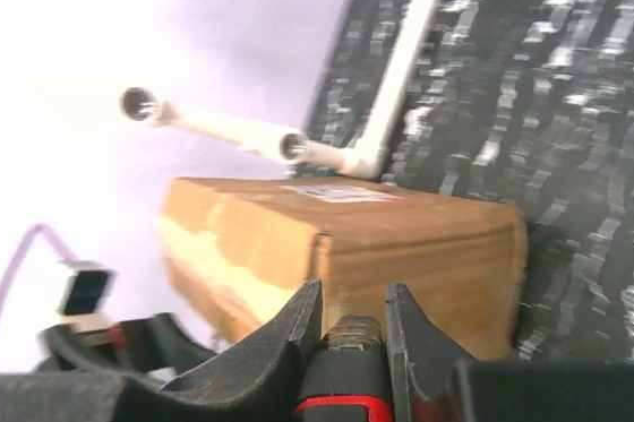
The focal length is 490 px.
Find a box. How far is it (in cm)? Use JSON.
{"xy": [260, 235], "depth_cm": 32.6}
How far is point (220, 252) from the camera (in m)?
0.374
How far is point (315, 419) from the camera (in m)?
0.083
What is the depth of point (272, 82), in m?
0.790
